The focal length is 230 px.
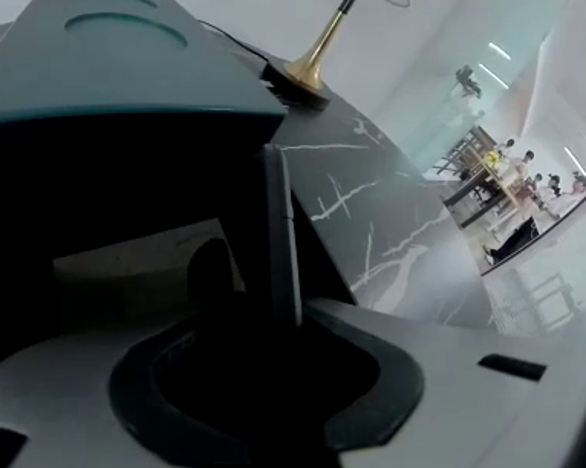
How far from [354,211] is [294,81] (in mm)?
227

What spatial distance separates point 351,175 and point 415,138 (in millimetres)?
968

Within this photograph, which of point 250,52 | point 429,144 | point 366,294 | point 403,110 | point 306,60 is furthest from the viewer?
point 429,144

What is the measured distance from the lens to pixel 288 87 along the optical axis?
1.001ft

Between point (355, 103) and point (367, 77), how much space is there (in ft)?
0.363

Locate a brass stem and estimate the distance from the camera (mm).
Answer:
(323, 45), 294 mm

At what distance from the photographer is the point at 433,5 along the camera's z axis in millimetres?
462

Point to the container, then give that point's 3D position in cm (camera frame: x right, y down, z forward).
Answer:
[123, 69], at (-7.7, -7.2, 7.0)

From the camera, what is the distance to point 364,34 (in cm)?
49.3

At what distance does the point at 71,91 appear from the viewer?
51 millimetres

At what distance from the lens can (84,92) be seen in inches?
2.14

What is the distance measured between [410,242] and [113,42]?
12.82 inches

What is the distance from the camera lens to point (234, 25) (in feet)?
1.127

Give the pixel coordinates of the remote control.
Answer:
(280, 228)

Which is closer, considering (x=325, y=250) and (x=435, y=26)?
(x=325, y=250)

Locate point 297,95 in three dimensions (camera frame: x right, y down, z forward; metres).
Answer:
(0.012, -0.210, 0.312)

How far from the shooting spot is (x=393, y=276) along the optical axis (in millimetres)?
215

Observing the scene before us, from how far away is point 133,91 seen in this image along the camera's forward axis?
0.068 meters

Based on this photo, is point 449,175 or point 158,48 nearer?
point 158,48

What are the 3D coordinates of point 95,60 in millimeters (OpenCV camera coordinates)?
(-91, -76, 63)
